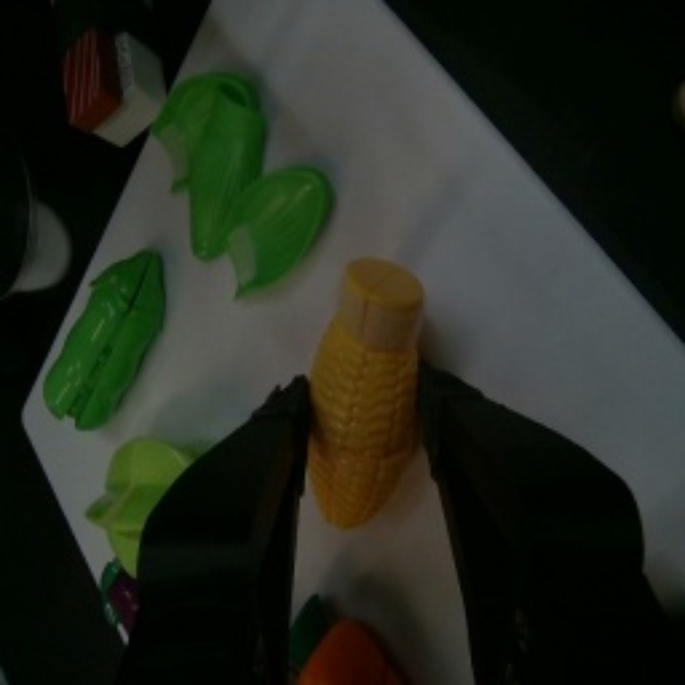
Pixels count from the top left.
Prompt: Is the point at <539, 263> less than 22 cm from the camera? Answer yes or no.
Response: yes

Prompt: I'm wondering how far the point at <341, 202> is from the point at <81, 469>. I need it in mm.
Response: 194

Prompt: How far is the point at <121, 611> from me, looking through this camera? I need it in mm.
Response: 192

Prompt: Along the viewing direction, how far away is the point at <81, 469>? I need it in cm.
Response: 24.2

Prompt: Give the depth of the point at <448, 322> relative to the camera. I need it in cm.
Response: 15.5

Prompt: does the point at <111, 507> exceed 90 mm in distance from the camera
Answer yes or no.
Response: yes

